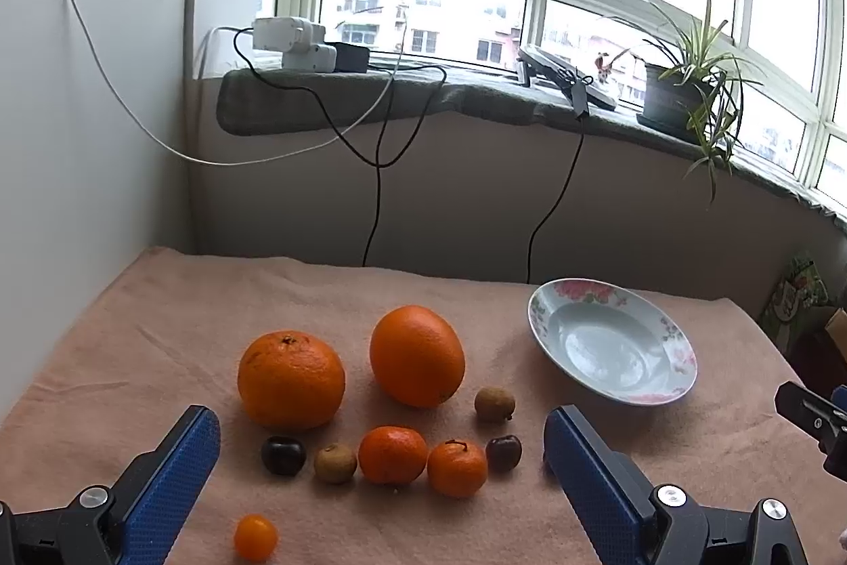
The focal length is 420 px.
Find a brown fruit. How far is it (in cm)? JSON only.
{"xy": [335, 463], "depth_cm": 22.9}
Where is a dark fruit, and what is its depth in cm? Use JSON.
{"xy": [282, 454], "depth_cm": 23.3}
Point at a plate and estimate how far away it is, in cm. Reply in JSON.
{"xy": [606, 335], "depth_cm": 37.6}
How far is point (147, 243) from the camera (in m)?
0.445
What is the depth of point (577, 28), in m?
1.046
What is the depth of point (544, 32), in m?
1.073
